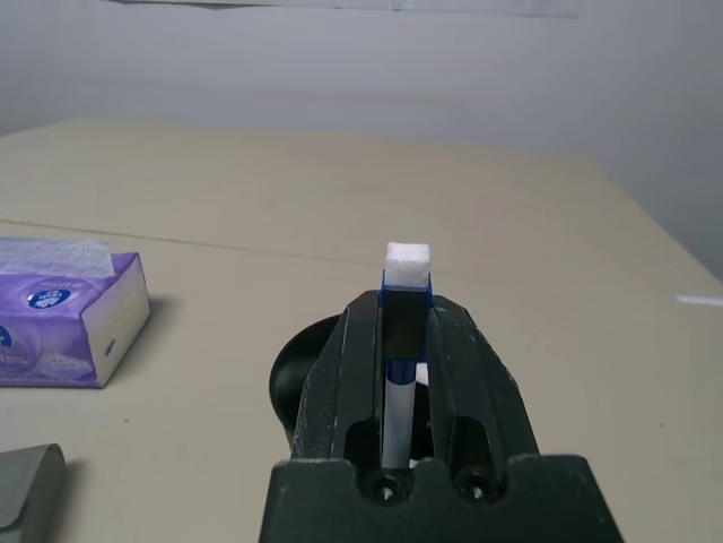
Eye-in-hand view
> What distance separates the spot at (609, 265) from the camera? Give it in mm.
535 mm
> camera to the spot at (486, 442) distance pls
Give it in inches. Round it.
3 in
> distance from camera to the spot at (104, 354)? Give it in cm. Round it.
32 cm
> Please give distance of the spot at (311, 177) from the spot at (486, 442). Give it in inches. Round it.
29 in
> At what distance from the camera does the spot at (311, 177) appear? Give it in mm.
775 mm
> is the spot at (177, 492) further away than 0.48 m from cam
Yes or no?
No
